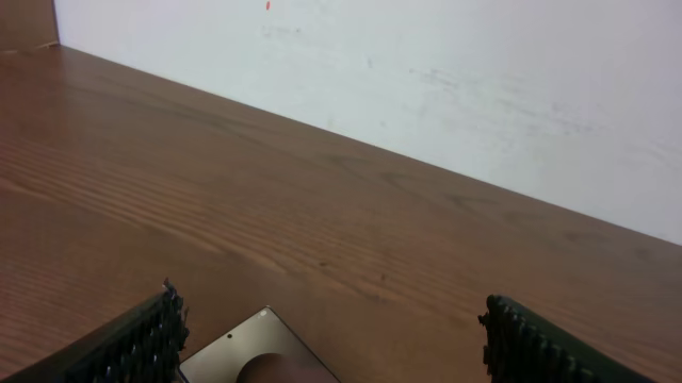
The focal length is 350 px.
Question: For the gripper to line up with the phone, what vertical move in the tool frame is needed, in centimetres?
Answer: Down by 13.7 cm

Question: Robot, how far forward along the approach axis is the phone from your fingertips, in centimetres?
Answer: 9.8 cm

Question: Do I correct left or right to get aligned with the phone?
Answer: Left

